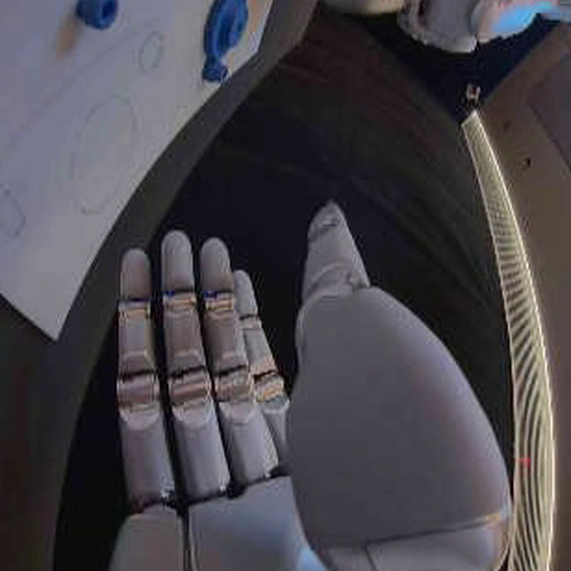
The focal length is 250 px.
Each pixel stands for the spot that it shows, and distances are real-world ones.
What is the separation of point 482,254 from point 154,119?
180.8 centimetres

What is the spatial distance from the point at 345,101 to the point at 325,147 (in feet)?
1.36

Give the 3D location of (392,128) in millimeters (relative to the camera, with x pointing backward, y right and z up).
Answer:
(-1333, 612, 773)

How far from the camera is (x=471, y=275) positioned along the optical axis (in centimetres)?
119.5

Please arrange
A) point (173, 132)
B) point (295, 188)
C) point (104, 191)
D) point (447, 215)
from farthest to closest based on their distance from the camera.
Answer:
point (447, 215), point (295, 188), point (173, 132), point (104, 191)

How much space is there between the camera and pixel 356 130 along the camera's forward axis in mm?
1182

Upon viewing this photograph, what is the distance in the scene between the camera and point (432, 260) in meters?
1.08

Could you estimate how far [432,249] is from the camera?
111.1cm

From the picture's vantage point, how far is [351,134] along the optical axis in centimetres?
115.1

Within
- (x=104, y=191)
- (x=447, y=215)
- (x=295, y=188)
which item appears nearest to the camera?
(x=104, y=191)

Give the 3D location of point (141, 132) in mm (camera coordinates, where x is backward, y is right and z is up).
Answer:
(-161, -107, 92)

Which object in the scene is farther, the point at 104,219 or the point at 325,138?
the point at 325,138

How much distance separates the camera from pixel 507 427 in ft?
3.13

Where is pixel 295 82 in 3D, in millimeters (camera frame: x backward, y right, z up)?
(-1152, 31, 832)

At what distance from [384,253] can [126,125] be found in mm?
974

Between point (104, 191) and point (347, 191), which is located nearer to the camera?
point (104, 191)

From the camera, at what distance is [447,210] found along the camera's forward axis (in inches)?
50.90

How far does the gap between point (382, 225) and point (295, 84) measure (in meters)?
0.72

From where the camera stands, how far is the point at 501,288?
1.33 meters

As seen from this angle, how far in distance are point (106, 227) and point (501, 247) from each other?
211.9 cm

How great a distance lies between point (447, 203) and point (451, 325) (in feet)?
2.25

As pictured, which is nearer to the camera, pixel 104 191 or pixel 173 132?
pixel 104 191

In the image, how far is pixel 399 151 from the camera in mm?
1278
